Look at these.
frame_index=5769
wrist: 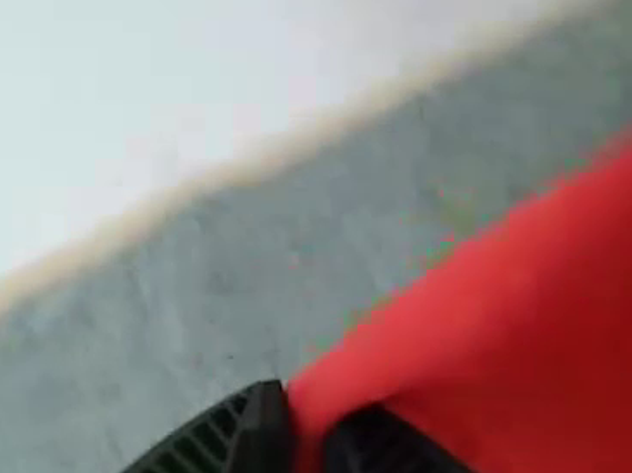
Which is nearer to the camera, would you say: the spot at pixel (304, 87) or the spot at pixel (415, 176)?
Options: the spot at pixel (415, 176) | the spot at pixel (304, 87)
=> the spot at pixel (415, 176)
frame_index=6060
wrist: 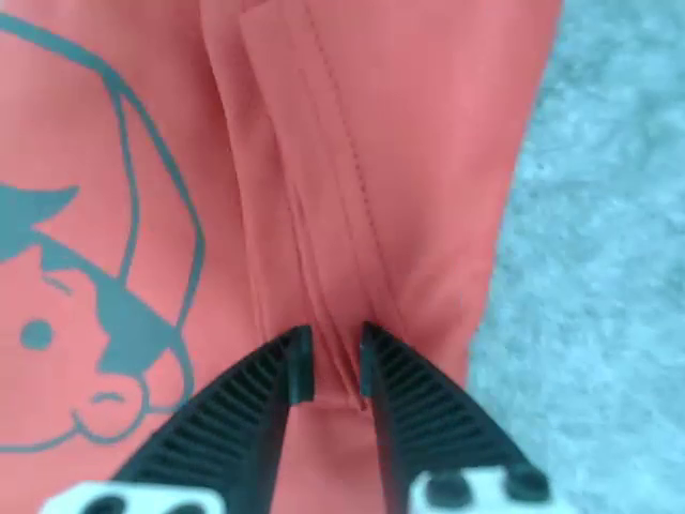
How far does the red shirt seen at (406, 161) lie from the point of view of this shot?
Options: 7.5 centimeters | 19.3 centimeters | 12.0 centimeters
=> 12.0 centimeters
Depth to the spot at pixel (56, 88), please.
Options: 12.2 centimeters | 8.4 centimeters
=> 12.2 centimeters
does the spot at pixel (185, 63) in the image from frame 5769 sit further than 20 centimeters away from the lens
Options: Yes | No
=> Yes
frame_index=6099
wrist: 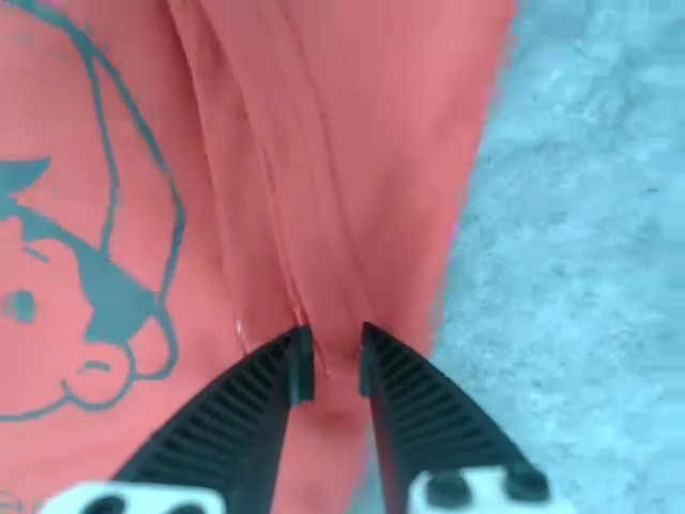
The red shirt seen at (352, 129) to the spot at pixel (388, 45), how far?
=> 2.1 centimeters
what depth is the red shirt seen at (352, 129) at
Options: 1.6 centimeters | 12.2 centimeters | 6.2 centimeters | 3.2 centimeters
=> 12.2 centimeters
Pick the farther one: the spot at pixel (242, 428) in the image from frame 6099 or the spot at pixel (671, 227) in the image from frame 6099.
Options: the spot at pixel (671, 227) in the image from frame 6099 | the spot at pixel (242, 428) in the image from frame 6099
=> the spot at pixel (671, 227) in the image from frame 6099
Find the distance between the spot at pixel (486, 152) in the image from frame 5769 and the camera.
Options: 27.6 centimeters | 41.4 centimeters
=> 27.6 centimeters
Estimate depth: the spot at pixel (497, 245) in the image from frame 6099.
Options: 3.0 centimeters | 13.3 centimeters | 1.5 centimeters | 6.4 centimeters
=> 13.3 centimeters
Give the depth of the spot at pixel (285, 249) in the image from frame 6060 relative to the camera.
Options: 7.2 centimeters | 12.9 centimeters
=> 12.9 centimeters
